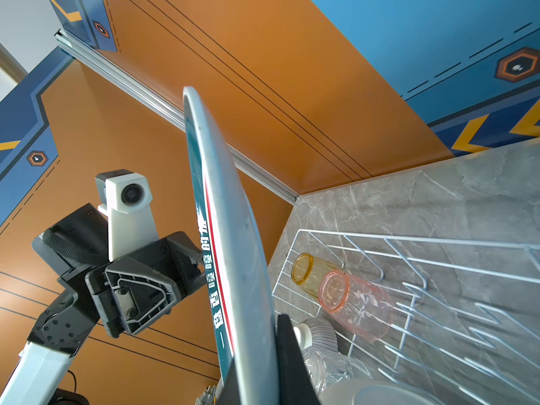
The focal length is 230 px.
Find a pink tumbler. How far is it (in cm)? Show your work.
Location: (353, 300)
Edges: (342, 325), (369, 282)
Size in pixels = √((369 − 342)² + (325 − 282)²) = 51 px
Actual size ≈ 7.4 cm
Distance from the camera = focal length × actual size ÷ size in pixels = 230 × 7.4 ÷ 51 = 33.4 cm
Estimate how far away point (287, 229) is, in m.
0.870
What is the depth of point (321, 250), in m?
0.632
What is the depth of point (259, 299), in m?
0.071
